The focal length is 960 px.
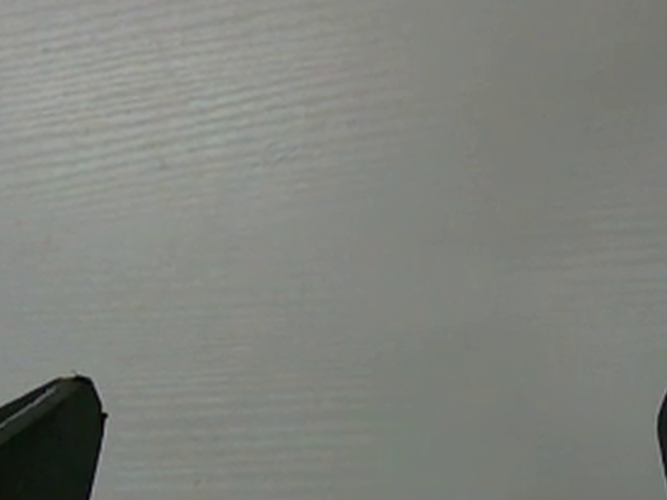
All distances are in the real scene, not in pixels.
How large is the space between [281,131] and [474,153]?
0.200ft

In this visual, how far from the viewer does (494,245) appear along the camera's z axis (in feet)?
0.93

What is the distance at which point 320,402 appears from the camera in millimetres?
292

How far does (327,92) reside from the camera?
0.979 feet

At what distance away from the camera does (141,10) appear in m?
0.31

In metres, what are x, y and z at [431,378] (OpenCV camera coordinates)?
(0.030, 0.039, 0.285)

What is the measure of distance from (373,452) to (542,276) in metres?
0.07

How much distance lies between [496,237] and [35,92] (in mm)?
159

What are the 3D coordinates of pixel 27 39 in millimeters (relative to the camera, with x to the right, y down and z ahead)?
(-101, -70, 321)

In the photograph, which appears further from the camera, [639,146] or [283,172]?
[283,172]

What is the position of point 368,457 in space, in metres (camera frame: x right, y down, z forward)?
(0.011, 0.063, 0.287)

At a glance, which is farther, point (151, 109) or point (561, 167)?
point (151, 109)

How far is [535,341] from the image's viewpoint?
0.28m

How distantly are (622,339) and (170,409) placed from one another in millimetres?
140

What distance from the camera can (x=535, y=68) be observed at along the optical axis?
0.938 ft

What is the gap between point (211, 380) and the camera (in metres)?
0.30

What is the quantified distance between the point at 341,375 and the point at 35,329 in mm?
102

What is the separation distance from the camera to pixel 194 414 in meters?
0.30

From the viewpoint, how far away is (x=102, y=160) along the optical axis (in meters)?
0.31

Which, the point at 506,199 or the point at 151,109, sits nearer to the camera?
the point at 506,199
